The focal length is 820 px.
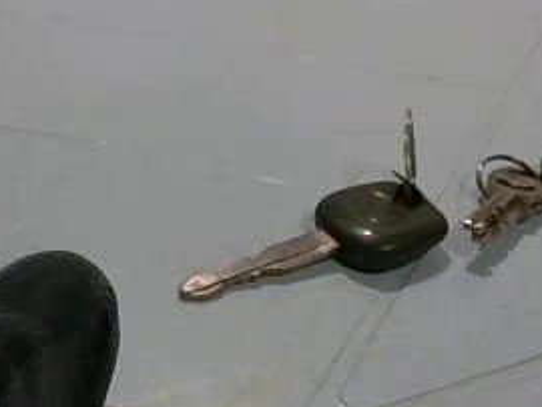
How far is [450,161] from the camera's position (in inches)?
10.86

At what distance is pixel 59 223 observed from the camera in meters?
0.234

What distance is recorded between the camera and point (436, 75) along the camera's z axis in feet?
1.163

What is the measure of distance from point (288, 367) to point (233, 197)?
7.9 centimetres

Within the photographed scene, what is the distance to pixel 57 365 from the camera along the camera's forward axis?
0.269 feet

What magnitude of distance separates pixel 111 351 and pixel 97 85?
0.240 metres

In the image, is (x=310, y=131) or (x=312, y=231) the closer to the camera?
(x=312, y=231)

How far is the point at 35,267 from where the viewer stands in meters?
0.097

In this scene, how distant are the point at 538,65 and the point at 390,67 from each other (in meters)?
0.071

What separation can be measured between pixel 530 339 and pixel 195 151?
132 millimetres

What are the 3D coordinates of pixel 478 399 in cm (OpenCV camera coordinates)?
(4.5, 4.3, 17.5)

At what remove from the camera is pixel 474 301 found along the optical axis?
206mm

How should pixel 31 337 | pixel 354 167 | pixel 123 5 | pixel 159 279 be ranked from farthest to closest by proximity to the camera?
pixel 123 5 → pixel 354 167 → pixel 159 279 → pixel 31 337

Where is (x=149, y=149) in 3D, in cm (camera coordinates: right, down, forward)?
(-4.1, -1.8, 27.9)

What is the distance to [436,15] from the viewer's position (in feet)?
1.440

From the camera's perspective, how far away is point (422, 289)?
0.212 m

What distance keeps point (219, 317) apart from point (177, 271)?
0.073 feet

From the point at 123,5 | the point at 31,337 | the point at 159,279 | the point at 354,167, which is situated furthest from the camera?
the point at 123,5

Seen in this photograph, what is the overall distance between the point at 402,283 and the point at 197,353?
2.34 inches

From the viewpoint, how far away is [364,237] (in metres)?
0.221

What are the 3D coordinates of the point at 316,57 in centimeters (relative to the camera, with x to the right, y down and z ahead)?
(2.0, -6.5, 36.7)

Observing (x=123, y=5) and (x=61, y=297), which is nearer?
(x=61, y=297)

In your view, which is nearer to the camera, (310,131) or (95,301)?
(95,301)
